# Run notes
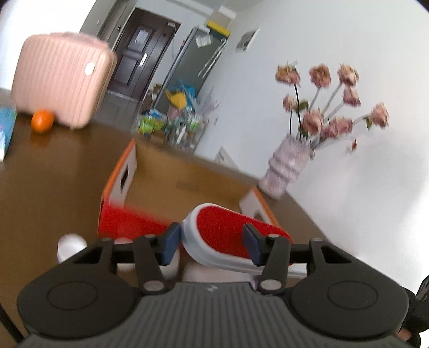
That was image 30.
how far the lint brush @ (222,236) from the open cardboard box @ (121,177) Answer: 23.1 centimeters.
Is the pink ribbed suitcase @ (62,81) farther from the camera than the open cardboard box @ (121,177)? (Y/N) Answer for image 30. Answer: Y.
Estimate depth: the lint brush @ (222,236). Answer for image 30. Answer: 14.5 centimeters.
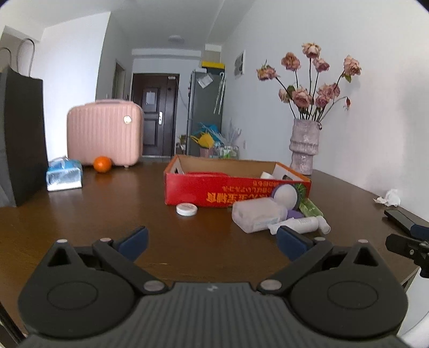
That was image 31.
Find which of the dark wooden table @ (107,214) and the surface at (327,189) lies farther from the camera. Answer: The surface at (327,189).
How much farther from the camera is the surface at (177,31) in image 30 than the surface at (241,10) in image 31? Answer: 160.1 centimeters.
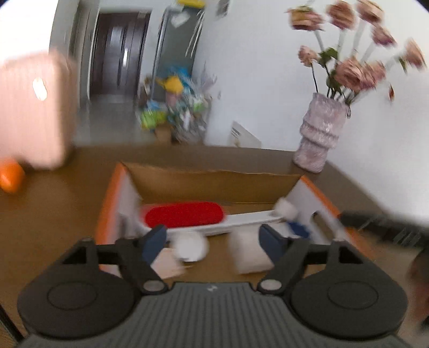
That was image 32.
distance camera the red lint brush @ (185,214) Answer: 27.4 centimeters.
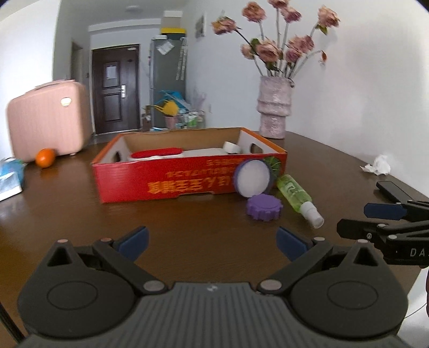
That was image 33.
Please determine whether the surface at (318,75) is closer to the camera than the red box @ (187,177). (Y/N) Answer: N.
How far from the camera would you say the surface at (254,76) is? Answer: 120.0 centimeters.
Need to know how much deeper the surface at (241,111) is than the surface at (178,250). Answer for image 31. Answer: 205.0 centimeters.
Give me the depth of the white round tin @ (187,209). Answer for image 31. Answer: 38.0 centimeters.
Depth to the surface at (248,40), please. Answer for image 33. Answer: 112.9 centimeters.
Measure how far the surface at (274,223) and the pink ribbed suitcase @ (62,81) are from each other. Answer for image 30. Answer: 62.0 centimeters.
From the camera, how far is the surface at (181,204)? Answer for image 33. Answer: 30.6 centimeters.
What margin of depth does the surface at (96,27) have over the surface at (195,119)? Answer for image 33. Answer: 78.6 centimeters.
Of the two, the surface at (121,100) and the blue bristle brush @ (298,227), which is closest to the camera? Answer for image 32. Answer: The blue bristle brush @ (298,227).
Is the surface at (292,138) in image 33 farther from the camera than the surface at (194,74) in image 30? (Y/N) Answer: N.
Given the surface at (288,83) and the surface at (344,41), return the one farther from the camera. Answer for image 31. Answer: The surface at (288,83).
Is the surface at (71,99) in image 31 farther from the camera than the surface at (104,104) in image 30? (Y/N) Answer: N.
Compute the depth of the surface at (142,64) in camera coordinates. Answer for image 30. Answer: 382.2 centimeters.
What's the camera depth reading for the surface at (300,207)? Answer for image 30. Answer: 83.7 centimeters.
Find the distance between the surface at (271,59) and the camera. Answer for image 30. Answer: 140.4 centimeters.
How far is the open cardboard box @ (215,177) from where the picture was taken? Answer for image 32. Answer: 32.2 centimeters.
